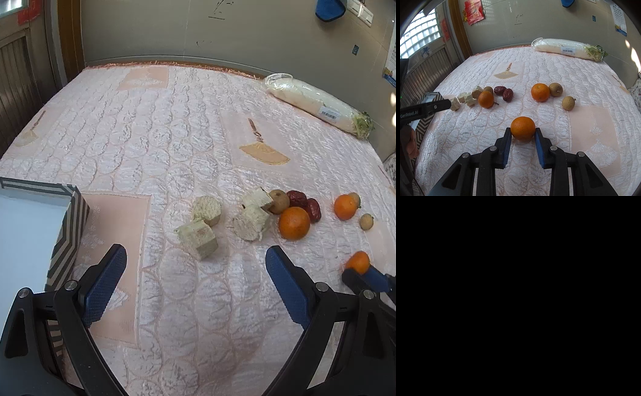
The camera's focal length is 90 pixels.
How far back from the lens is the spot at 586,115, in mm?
Estimated at 132 millimeters.
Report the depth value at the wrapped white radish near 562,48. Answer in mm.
Somewhere near 279 millimeters.
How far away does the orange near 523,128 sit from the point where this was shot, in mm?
105 millimeters, roughly.
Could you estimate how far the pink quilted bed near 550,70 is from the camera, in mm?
Its depth is about 240 millimeters.
